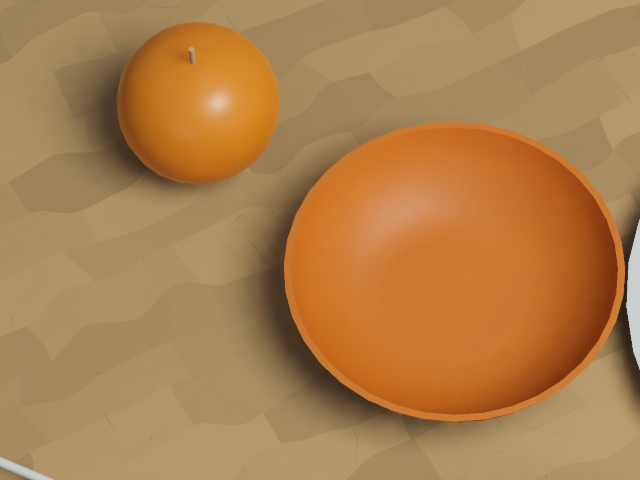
[request] the depth at the bowl near (454, 271)? Give it in cm.
[reply] 114.7
[request] Guess how far the spot at (497, 234) is from the lens. Give it in cm.
[reply] 115.6
[request] Would you say the spot at (387, 310) sits under 200 centimeters away from the camera? Yes or no?
[reply] Yes
[request] Let me know whether the spot at (316, 286) is farther from the camera than 49 centimeters. Yes or no?
[reply] Yes
[request] What distance is the spot at (59, 215) from the camera at? Give it in cm.
[reply] 117.1
[request] Range to the spot at (275, 397)? Give it in cm.
[reply] 112.5
